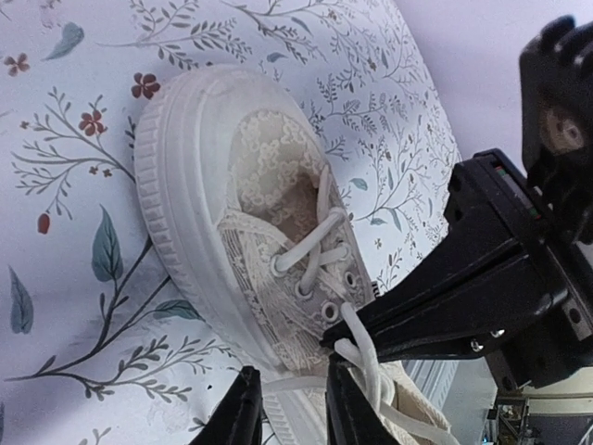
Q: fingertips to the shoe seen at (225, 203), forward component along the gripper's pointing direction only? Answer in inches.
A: 1.6 in.
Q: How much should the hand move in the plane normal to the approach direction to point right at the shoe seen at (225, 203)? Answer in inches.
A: Left by 1.0 in, up by 1.7 in.
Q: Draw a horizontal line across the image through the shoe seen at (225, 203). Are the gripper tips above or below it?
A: Below.
